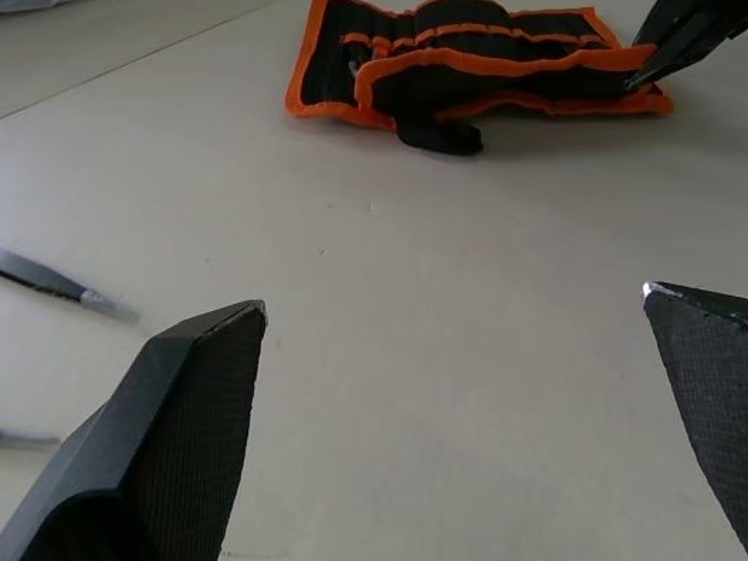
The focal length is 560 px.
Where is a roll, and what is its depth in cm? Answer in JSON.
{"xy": [474, 50], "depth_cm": 26.4}
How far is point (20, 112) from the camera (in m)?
0.275
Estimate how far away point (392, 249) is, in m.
0.206
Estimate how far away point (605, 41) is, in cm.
32.3
